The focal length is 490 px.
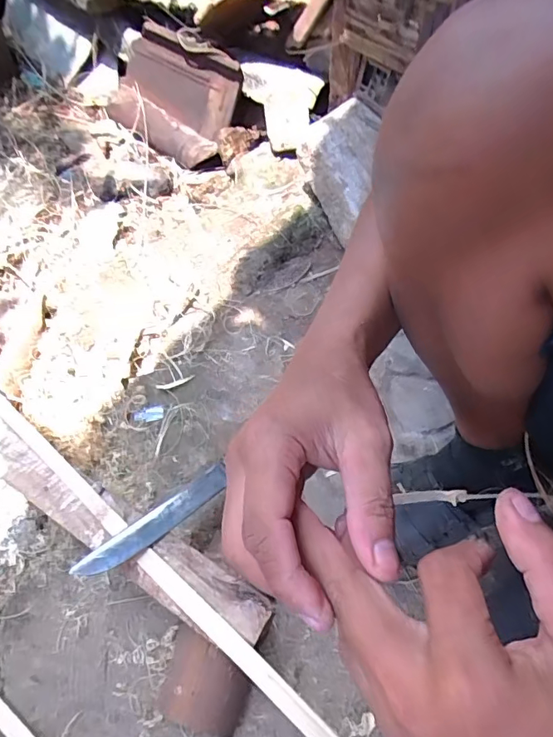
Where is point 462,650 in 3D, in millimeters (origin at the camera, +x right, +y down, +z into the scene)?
(64, 97, 168)

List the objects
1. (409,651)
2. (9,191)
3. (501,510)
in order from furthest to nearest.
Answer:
1. (9,191)
2. (501,510)
3. (409,651)

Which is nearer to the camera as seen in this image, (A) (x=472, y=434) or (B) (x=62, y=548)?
(A) (x=472, y=434)

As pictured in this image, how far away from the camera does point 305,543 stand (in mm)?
212

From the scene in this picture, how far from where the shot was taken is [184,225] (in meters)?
0.846

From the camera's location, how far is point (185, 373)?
682 mm

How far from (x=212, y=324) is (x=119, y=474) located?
249 millimetres

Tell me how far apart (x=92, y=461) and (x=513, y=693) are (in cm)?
57.0

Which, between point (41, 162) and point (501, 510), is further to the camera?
point (41, 162)

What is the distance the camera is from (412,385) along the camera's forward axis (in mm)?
679

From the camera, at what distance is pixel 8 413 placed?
621 millimetres

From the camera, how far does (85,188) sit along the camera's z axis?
36.11 inches

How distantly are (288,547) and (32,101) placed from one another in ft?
3.805

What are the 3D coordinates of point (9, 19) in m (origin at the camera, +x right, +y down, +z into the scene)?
(-0.554, -0.725, 1.021)

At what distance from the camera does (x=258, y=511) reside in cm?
20.4

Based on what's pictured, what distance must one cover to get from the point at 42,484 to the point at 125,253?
1.386 feet

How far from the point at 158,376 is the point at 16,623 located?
1.085 ft

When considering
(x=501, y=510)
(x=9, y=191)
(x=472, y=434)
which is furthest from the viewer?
(x=9, y=191)

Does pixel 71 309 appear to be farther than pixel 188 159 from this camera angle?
No

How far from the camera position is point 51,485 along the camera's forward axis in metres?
0.555

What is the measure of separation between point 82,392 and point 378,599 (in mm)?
576

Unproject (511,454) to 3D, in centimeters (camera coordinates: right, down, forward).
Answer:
(22.2, 8.1, 46.3)

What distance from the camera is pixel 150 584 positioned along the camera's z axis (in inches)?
18.87
